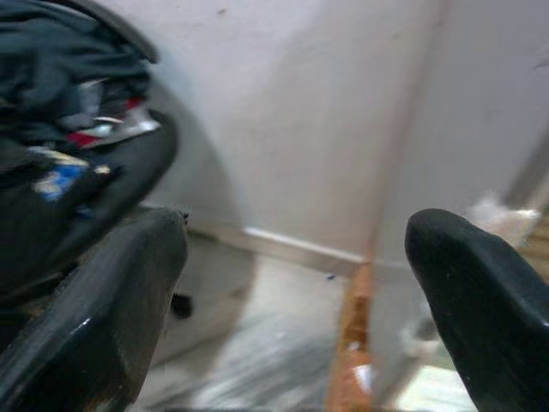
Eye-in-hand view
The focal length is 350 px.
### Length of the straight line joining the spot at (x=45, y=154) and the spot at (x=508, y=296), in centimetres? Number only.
58.0

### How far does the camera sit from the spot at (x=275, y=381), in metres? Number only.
0.791

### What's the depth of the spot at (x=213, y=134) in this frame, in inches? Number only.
32.6

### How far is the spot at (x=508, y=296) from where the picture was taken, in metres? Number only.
0.062

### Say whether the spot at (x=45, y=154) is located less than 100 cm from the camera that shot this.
yes

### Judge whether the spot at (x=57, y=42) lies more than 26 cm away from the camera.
yes

